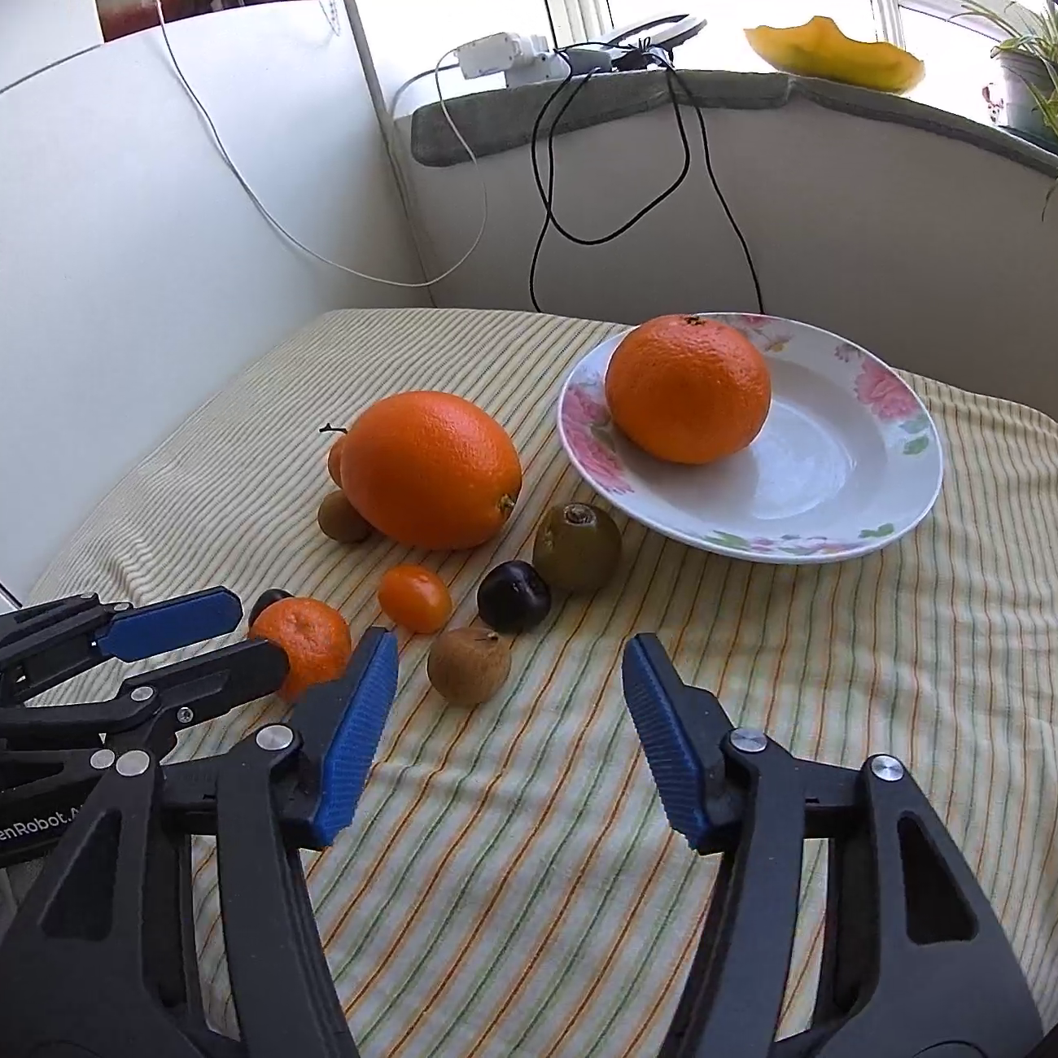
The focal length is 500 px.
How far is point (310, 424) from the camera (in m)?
0.320
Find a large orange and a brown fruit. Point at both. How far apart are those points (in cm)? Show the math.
Large orange: at (689, 391), depth ≈ 17.8 cm
Brown fruit: at (468, 662), depth ≈ 14.9 cm
Offset across the image ≈ 12.3 cm
Depth offset = 17.8 - 14.9 = 2.9 cm
Straight-line distance = sqrt(offset across the image^2 + depth offset^2) = sqrt(12.3^2 + 2.9^2) = 12.6 cm
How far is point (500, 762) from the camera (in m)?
0.143
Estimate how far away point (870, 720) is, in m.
0.121
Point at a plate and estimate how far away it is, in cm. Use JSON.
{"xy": [843, 468], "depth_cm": 18.8}
